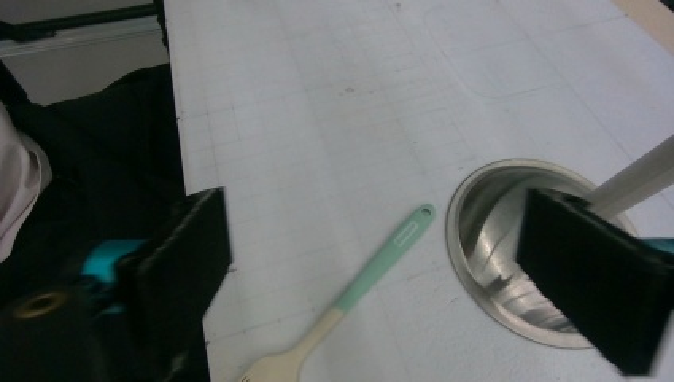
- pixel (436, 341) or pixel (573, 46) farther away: pixel (573, 46)
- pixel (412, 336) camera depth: 231 mm
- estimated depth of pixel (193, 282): 77 mm
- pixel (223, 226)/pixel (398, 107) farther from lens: pixel (398, 107)
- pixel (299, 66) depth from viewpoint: 350 mm
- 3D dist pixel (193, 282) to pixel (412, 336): 191 mm
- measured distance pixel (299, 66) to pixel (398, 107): 110 mm
